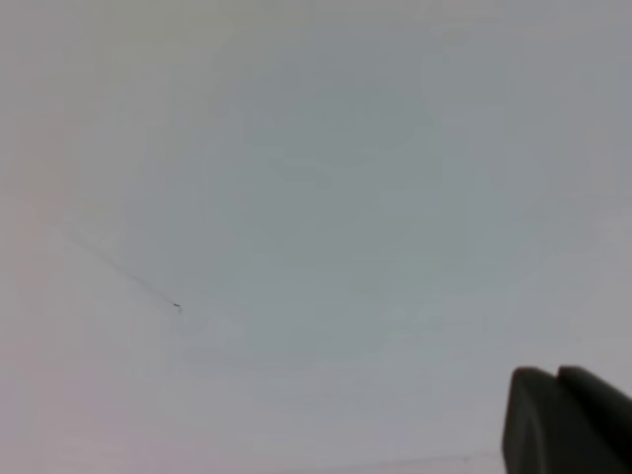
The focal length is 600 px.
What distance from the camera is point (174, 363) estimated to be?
0.544m

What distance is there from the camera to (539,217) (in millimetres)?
466

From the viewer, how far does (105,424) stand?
0.565 meters

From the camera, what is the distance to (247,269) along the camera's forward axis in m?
0.509

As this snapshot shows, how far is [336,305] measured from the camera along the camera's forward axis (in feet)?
1.680

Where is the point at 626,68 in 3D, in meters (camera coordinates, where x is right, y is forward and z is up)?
(0.225, 0.424, 0.130)

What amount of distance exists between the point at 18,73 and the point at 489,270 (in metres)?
0.399

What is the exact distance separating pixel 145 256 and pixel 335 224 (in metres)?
0.164

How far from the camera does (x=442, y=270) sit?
49.1cm

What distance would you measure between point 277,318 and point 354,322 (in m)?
0.066

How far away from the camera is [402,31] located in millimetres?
429

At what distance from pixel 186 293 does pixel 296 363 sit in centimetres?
11.5

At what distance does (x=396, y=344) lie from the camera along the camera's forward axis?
0.518 m

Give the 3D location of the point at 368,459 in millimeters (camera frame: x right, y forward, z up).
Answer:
(58, 550, -187)

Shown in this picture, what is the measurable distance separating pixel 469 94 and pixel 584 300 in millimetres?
190

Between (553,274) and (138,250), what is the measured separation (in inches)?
13.40

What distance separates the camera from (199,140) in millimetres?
472

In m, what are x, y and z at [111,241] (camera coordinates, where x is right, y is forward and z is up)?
(-0.164, 0.511, 0.011)
